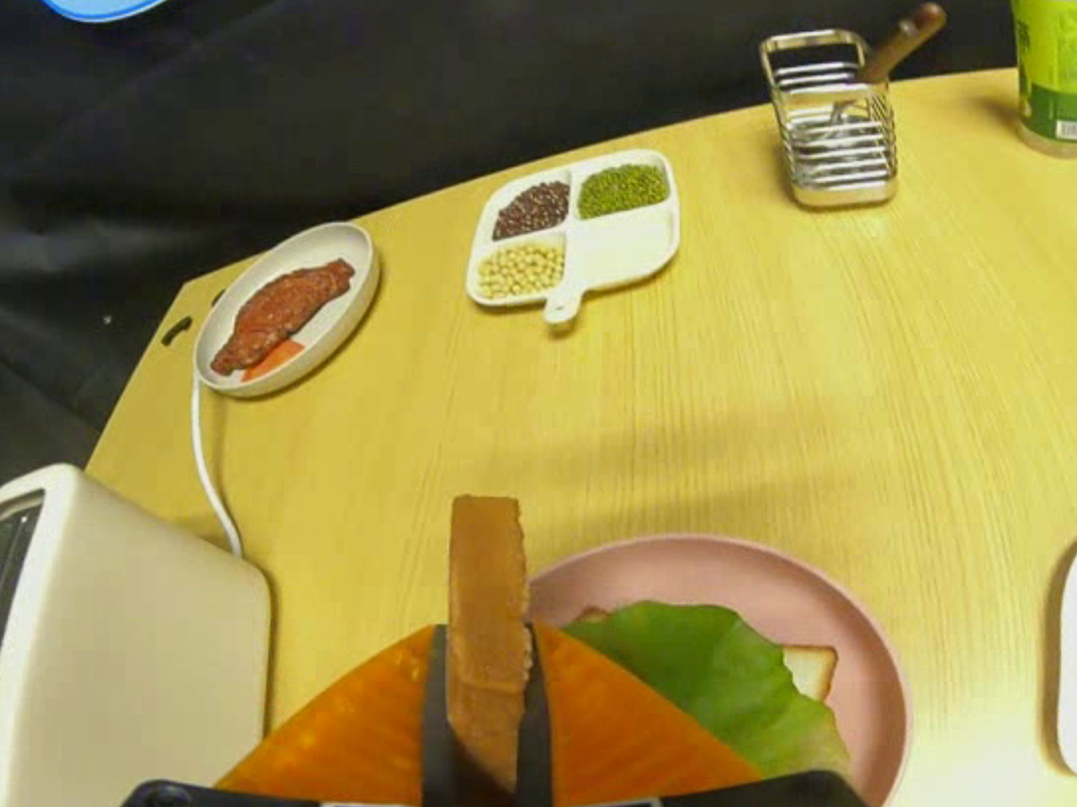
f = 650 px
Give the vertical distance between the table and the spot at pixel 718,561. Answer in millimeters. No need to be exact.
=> 19
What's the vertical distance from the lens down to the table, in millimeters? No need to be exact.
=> 273
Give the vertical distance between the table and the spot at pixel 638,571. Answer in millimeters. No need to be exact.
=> 18
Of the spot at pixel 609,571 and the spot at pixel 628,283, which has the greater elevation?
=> spot at pixel 609,571
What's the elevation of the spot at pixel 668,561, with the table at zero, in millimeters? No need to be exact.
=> 19
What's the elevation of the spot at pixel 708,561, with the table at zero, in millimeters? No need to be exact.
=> 18
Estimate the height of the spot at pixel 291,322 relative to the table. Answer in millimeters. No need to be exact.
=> 18
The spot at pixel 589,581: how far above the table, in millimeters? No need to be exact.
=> 20
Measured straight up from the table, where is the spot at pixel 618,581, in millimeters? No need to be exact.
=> 16
